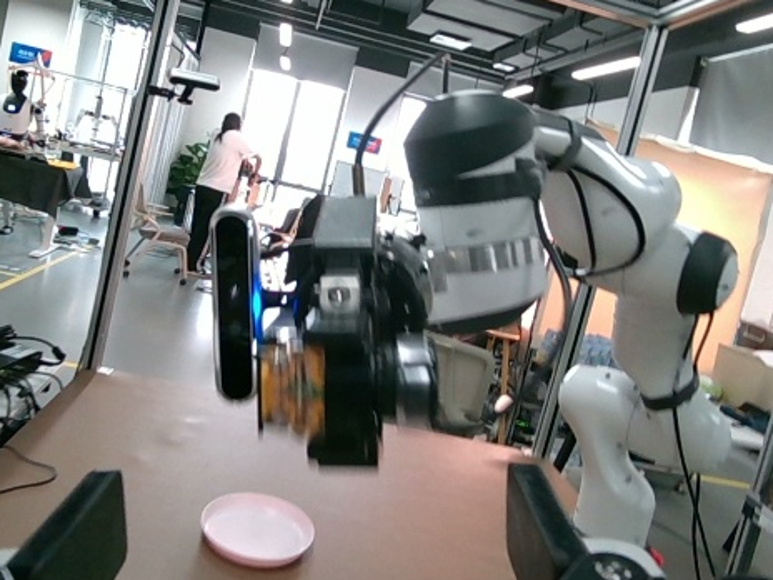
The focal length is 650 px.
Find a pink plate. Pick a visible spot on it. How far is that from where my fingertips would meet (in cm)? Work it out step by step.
Where the fingertips would meet: at (319, 478), depth ≈ 16.4 cm
Pink plate: at (257, 530), depth ≈ 102.9 cm
Ahead = object depth − fingertip depth = 102.9 − 16.4 = 86.5 cm
Right of the fingertips ≈ -15.4 cm
Down from the fingertips ≈ 41.3 cm
Total distance = √(ahead² + right² + down²) = √(86.5² + (-15.4)² + 41.3²) = 97.1 cm
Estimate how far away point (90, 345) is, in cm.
156.8
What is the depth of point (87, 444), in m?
1.216
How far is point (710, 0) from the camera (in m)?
1.391
